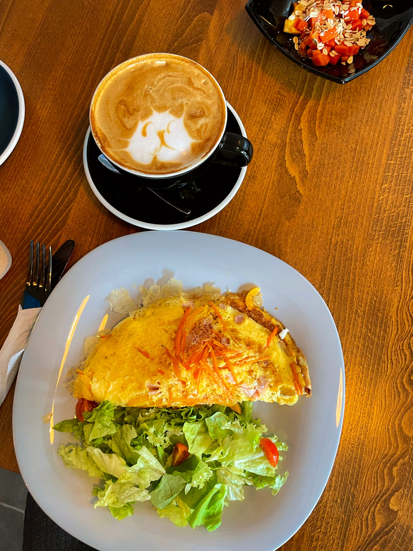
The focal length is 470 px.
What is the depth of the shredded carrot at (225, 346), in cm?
40.5
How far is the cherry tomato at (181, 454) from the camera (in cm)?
42.2
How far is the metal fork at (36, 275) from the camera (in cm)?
41.3
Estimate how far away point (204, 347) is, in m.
0.41
